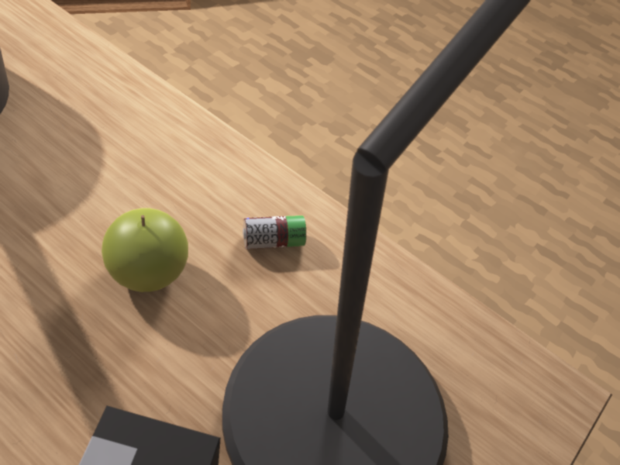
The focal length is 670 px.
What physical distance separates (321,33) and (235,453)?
62.73 inches

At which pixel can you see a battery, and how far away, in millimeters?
(274, 232), 548 millimeters

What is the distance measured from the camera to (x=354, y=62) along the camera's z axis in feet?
5.913

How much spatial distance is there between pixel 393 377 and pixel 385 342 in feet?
0.094

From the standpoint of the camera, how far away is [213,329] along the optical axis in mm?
509

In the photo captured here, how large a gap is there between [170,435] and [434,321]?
24.2 cm

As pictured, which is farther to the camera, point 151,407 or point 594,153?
point 594,153

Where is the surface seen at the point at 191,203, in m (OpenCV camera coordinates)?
(-0.103, -0.025, 0.586)

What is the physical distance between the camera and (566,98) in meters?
1.830

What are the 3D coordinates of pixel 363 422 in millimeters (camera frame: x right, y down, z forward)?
(36, 131, 459)

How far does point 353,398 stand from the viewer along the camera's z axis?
46.9cm

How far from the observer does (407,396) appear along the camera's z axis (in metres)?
0.476

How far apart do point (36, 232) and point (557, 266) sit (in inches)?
46.21

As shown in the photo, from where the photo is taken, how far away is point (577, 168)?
5.417 feet

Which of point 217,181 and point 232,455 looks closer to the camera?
point 232,455

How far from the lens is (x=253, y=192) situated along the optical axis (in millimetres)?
603

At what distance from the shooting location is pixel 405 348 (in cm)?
50.1
